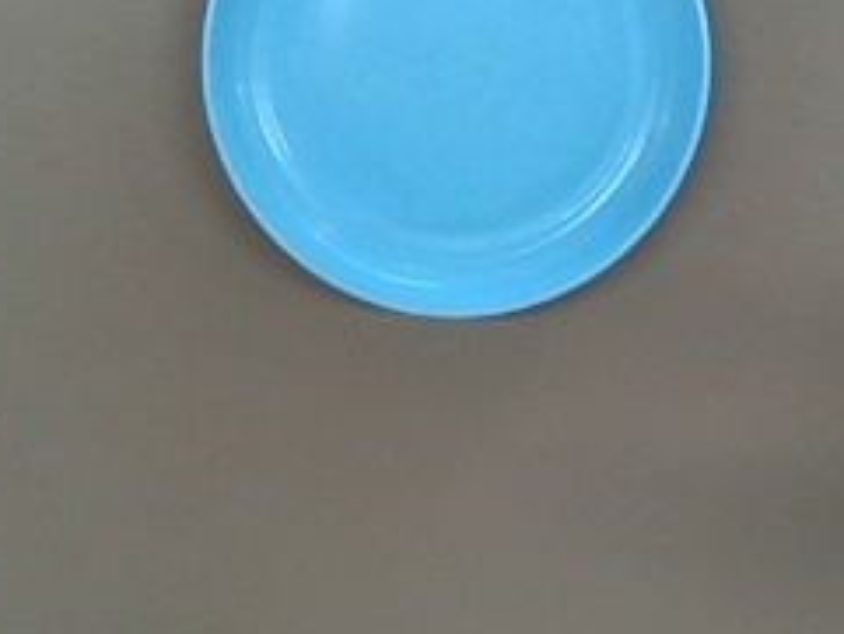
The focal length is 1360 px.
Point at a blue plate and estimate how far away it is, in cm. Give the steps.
Position in the image: (460, 40)
Edges: (204, 63), (709, 63)
Size in pixels = 709 - 204 = 505 px
Physical size ≈ 19.9 cm
Depth = focal length * physical size / size in pixels = 1360 * 19.9 / 505 = 53.6 cm
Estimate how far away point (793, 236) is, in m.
0.562
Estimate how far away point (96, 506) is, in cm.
58.7
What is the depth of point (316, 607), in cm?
59.3
